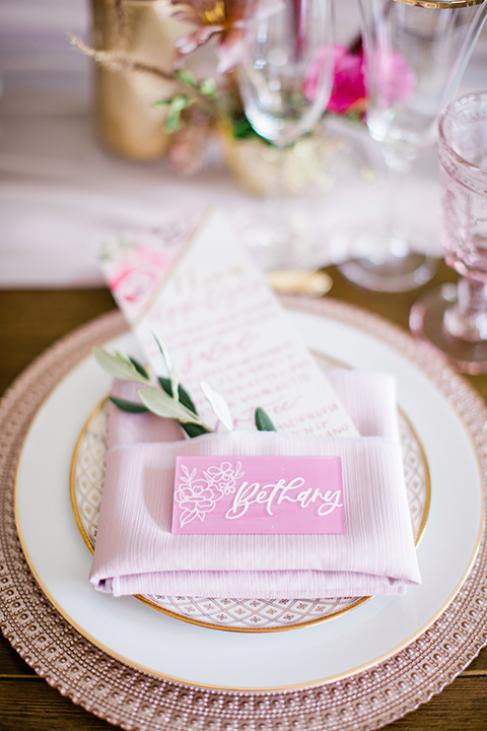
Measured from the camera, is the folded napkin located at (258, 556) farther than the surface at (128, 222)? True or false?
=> False
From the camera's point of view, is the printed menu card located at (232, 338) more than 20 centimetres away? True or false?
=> True
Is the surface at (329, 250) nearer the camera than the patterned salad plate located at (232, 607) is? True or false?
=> False
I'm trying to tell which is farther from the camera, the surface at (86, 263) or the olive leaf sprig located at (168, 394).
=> Of the pair the surface at (86, 263) and the olive leaf sprig located at (168, 394), the one farther out is the surface at (86, 263).
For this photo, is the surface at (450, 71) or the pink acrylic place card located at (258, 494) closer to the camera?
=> Checking the surface at (450, 71) against the pink acrylic place card located at (258, 494), the one with less depth is the pink acrylic place card located at (258, 494).
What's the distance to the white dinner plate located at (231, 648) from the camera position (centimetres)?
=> In this image, the depth of the white dinner plate located at (231, 648) is roughly 43.0 centimetres.
